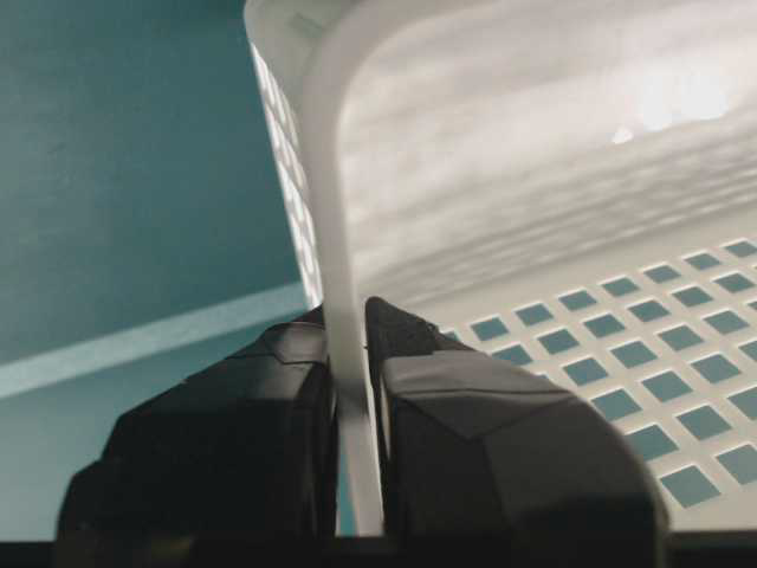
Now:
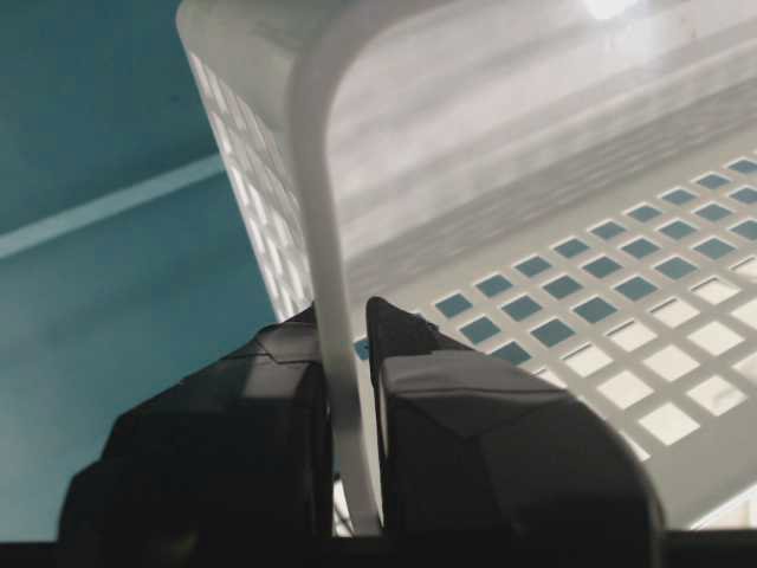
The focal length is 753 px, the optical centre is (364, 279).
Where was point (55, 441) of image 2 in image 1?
out of view
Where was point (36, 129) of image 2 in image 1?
[166, 167]
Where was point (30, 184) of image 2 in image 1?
[140, 259]
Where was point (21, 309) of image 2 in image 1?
[94, 454]
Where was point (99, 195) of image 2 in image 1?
[253, 286]
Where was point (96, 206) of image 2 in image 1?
[244, 303]
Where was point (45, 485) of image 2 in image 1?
out of view
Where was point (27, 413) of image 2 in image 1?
out of view
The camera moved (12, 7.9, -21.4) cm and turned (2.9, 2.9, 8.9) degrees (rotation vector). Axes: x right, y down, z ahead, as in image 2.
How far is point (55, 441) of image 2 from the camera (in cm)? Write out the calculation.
In image 1: out of view, so can't triangulate
Depth by eye: about 53.5 cm
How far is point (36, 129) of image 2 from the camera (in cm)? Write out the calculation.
In image 1: (166, 167)
Lens distortion: small
With the camera's turn undone = (166, 167) rotated by (-2.9, -2.9, -8.9) degrees = (114, 239)
Shift in y = 239 - 129 = 110 px
Pixels from centre = 239 - 279 = -40 px
Depth = (focal length * move down - pixels from centre * move ahead) / shift = (753 * 7.9 - (-40) * (-21.4)) / 110 = (5948.7 - 856) / 110 = 5092.7 / 110 = 46.3 cm
